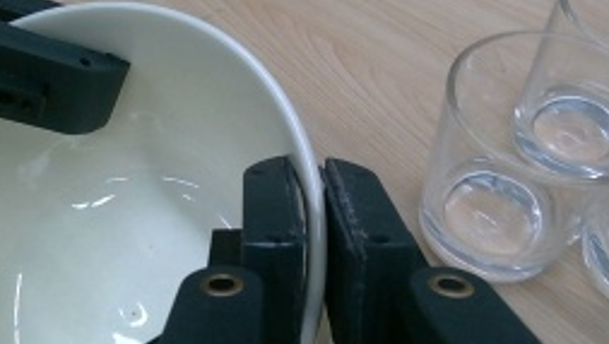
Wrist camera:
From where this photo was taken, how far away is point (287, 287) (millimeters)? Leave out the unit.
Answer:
77
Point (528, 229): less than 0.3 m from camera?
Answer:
yes
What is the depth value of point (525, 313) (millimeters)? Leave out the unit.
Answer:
230
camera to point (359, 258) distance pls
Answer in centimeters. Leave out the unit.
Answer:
7.6
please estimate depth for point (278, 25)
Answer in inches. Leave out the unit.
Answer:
13.6
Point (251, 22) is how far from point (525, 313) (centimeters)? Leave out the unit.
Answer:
23.6
